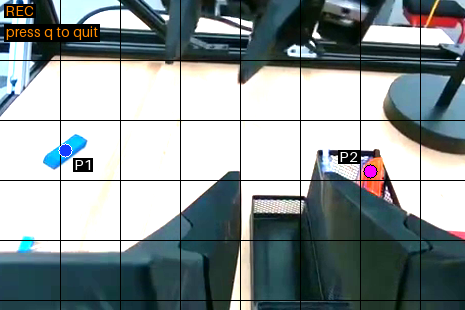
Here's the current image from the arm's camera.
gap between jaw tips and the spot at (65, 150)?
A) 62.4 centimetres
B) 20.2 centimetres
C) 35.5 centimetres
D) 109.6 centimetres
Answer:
C
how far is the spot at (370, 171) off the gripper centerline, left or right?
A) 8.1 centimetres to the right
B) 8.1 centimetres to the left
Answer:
A
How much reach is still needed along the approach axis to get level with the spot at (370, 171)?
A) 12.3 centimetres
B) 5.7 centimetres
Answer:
A
